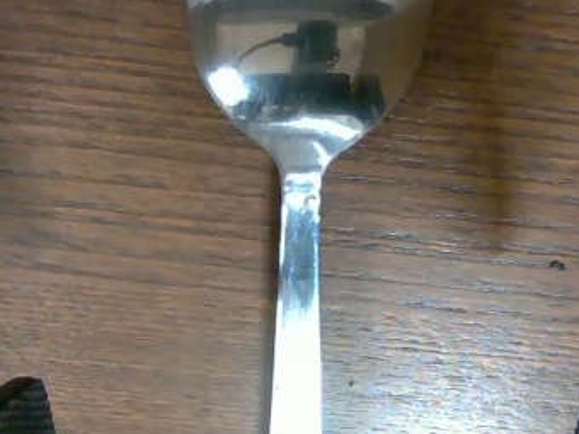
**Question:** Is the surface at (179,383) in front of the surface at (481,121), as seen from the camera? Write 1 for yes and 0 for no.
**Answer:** 0

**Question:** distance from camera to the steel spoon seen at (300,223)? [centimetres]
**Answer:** 11.3

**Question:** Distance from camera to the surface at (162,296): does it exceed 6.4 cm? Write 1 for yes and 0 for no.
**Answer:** 1

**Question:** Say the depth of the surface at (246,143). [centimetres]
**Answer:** 11.3

